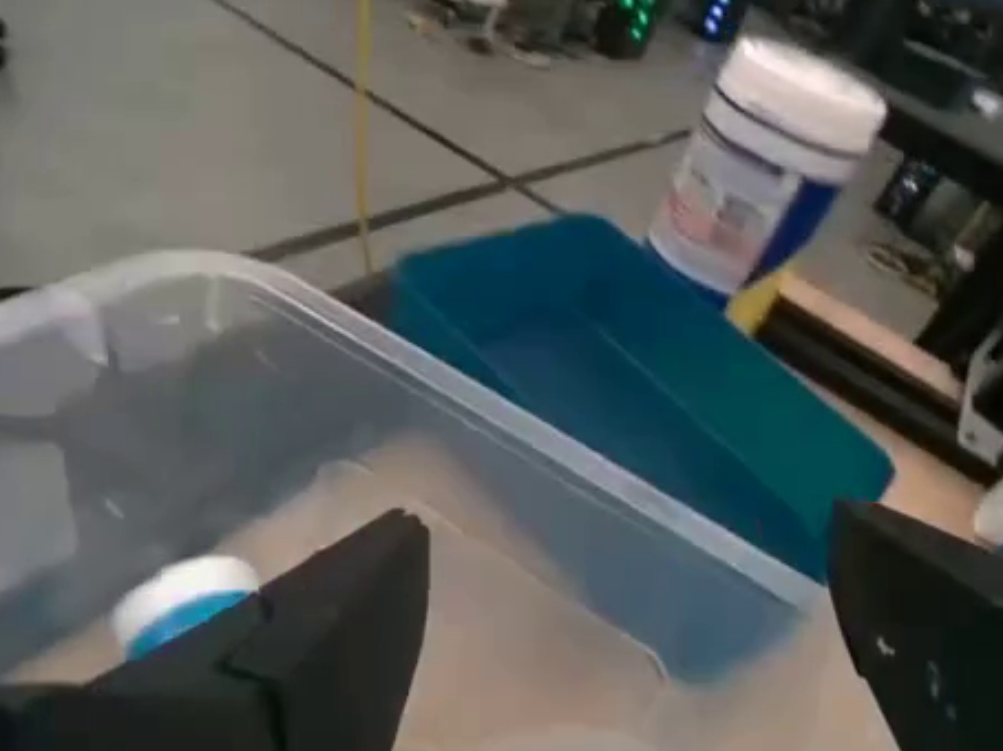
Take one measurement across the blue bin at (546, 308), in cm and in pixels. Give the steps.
True span: about 28.0 cm
Edge pixels: (448, 245), (871, 498)
Span in pixels = sqrt((871 - 448)^2 + (498 - 245)^2) = 493 px
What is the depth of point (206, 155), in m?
2.18
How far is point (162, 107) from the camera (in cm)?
231.9
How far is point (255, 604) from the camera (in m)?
0.07
